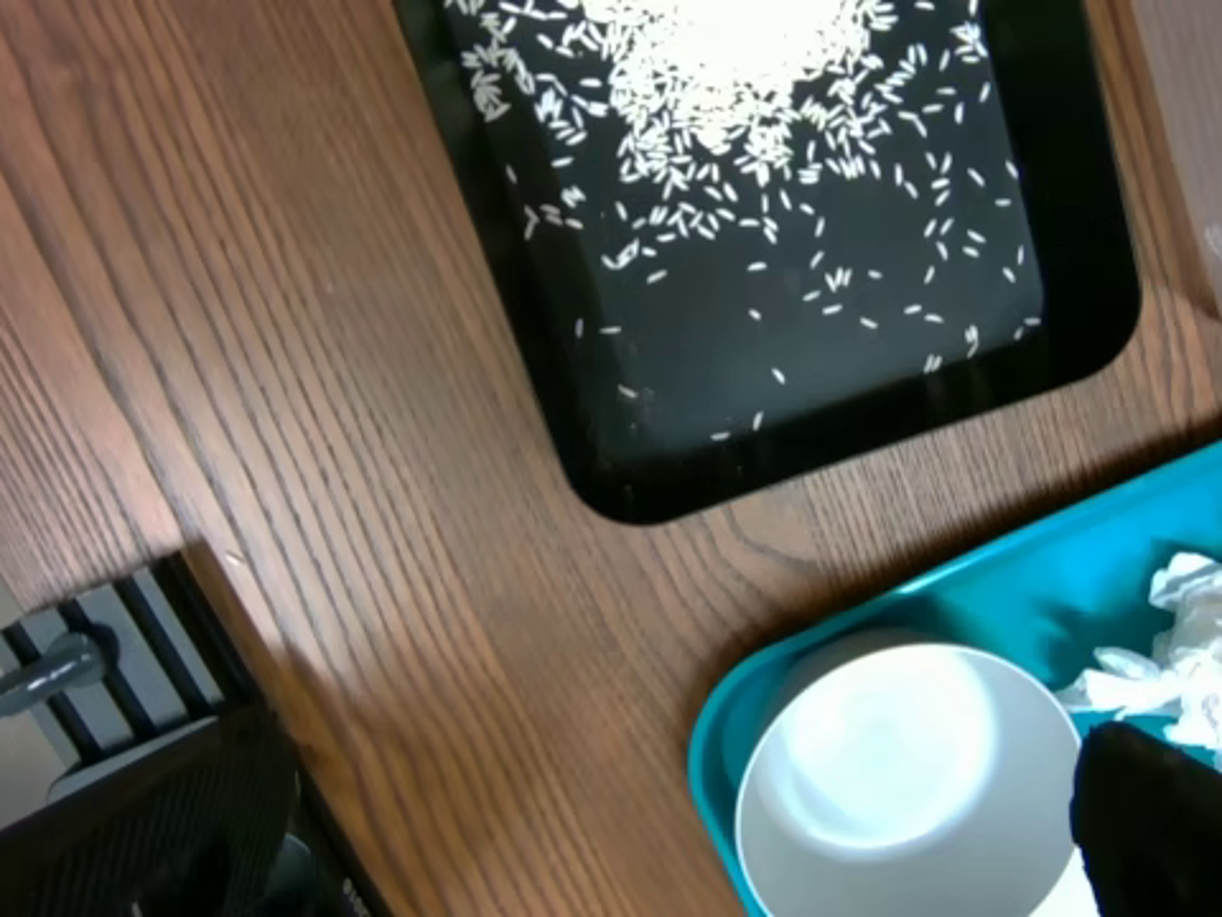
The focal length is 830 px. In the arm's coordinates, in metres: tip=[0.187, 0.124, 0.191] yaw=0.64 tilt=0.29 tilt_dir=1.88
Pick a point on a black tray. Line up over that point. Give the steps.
Black tray: pixel (658, 393)
Where the gripper would land: (627, 456)
Offset right in the picture ≈ 0.011 m
Offset up in the picture ≈ 0.022 m
Picture right, in the arm's axes = (cos(yaw), sin(yaw)) = (cos(0.64), sin(0.64)) = (0.802, 0.597)
Picture up, in the arm's axes = (-sin(yaw), cos(yaw)) = (-0.597, 0.802)
Move = offset right × picture right + offset up × picture up = 0.011 × (0.802, 0.597) + 0.022 × (-0.597, 0.802) = (-0.004, 0.024) m
Target = tip + move = (0.187, 0.124) + (-0.004, 0.024) = (0.183, 0.148) m
Length of the move = √((-0.004)² + 0.024²) = 0.024 m
Lined up to begin with (within 0.02 m)? 0.024 ≥ 0.02, so no
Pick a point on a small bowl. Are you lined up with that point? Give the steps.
Small bowl: pixel (905, 793)
Where the gripper would land: (627, 456)
Offset right in the picture ≈ 0.105 m
Offset up in the picture ≈ -0.130 m
Picture right, in the arm's axes = (cos(yaw), sin(yaw)) = (cos(0.64), sin(0.64)) = (0.802, 0.597)
Picture up, in the arm's axes = (-sin(yaw), cos(yaw)) = (-0.597, 0.802)
Move = offset right × picture right + offset up × picture up = 0.105 × (0.802, 0.597) + (-0.130) × (-0.597, 0.802) = (0.162, -0.042) m
Target = tip + move = (0.187, 0.124) + (0.162, -0.042) = (0.349, 0.082) m
Length of the move = √(0.162² + (-0.042)²) = 0.167 m
Lined up (within 0.02 m)? 0.167 ≥ 0.02, so no
